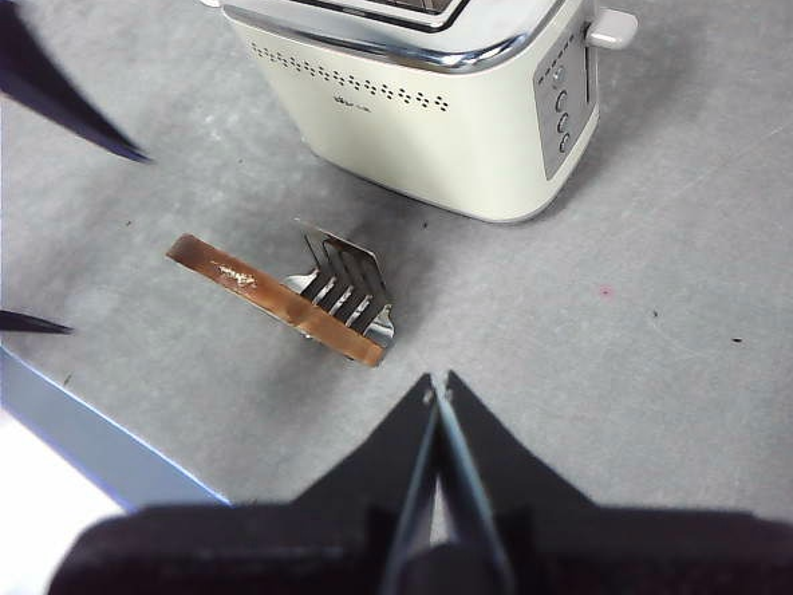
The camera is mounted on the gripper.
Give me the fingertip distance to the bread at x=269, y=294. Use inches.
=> About 9.4 in.
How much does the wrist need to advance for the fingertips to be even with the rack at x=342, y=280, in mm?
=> Something like 343 mm.
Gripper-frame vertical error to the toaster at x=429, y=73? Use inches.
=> It's 2.1 in up in the gripper's frame.
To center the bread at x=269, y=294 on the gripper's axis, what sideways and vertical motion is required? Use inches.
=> Move the gripper 3.8 in left and 2.5 in down.
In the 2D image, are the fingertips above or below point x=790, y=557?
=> The fingertips appear above point x=790, y=557 in the 2D image.
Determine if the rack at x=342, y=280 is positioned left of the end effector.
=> Yes.
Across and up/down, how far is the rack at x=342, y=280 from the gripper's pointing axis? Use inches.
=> Aligning the claw with the rack at x=342, y=280 in gripper coordinates takes 3.1 in left and 4.3 in down.
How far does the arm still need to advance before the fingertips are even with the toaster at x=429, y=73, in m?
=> Roughly 0.259 m.
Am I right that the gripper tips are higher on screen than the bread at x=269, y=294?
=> No.
